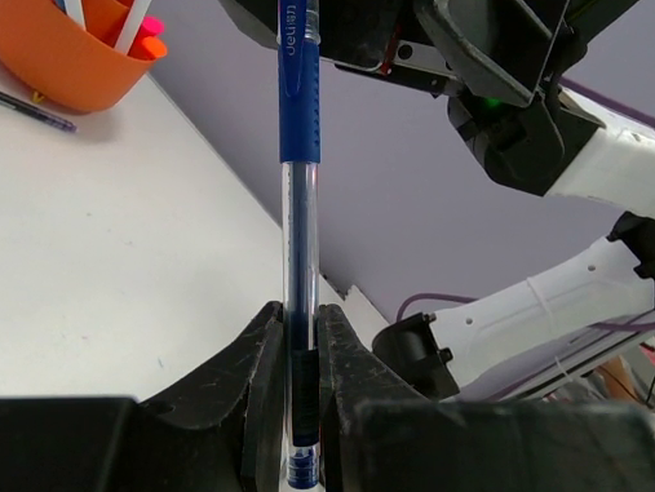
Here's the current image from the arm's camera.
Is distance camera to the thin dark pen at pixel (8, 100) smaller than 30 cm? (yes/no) No.
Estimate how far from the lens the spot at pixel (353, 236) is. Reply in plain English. Approximately 79.4 cm.
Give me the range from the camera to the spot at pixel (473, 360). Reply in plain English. It's roughly 46.9 cm from the lens.
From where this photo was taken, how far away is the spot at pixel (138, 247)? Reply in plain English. Roughly 47.0 cm.
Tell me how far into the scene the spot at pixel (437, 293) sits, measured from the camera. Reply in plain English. 79.9 cm or so.
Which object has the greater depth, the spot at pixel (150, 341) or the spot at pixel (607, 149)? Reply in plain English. The spot at pixel (150, 341) is more distant.
